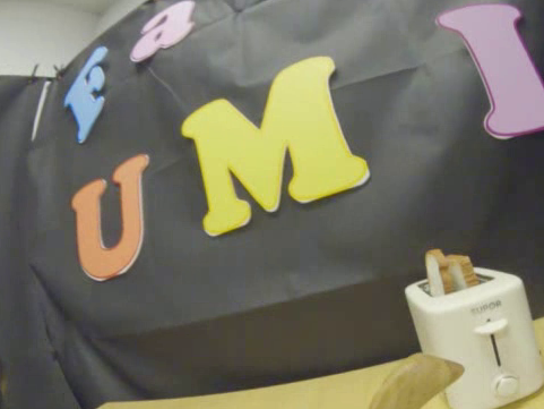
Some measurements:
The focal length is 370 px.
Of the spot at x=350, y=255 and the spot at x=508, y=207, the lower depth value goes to the spot at x=508, y=207.
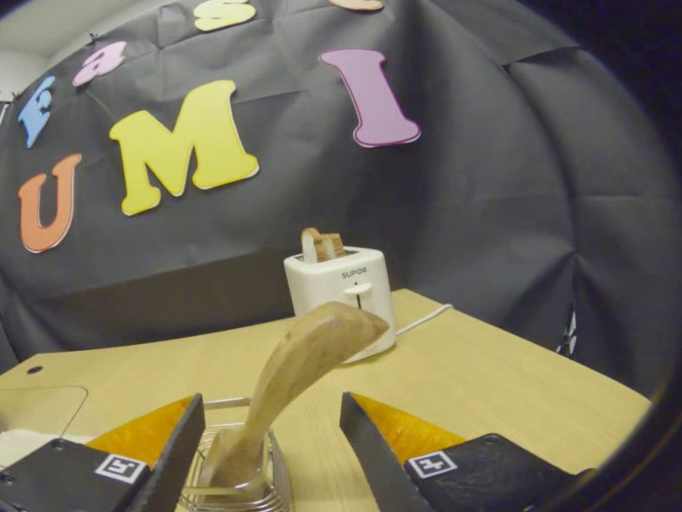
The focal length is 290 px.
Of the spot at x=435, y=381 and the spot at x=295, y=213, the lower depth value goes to the spot at x=435, y=381.
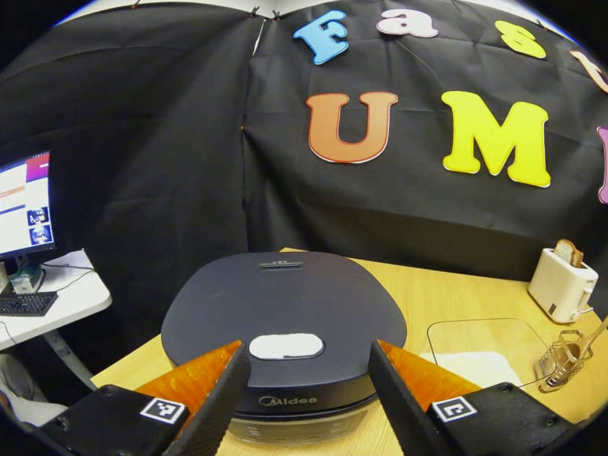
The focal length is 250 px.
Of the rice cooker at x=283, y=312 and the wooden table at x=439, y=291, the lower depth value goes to the rice cooker.
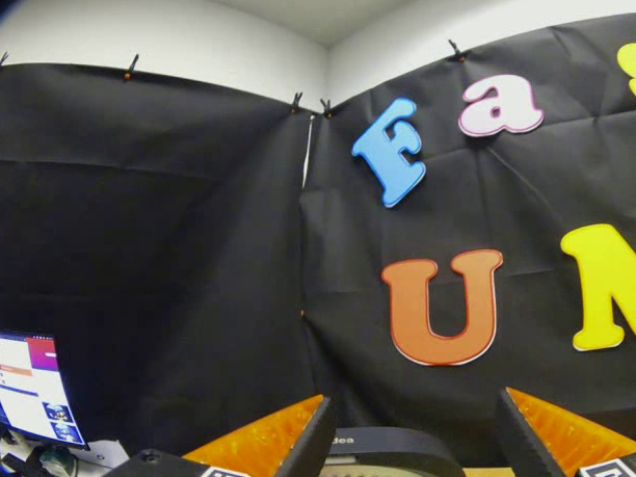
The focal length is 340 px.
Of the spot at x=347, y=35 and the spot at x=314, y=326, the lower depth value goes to the spot at x=314, y=326.
